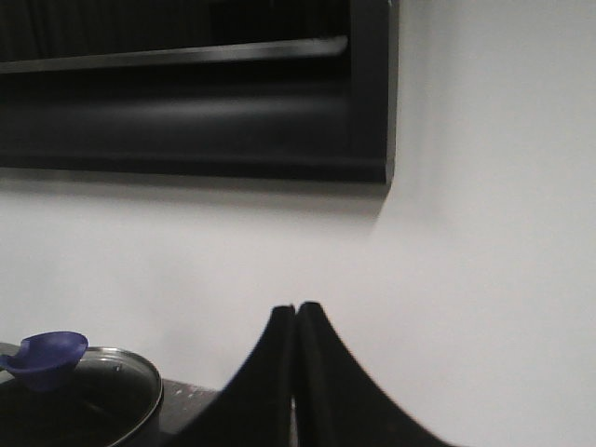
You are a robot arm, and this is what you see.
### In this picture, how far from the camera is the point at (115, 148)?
~57 cm

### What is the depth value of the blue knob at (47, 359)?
~36 cm

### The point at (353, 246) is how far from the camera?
~55 cm

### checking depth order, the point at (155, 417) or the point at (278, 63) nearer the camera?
the point at (155, 417)

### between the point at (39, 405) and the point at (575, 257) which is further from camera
the point at (575, 257)

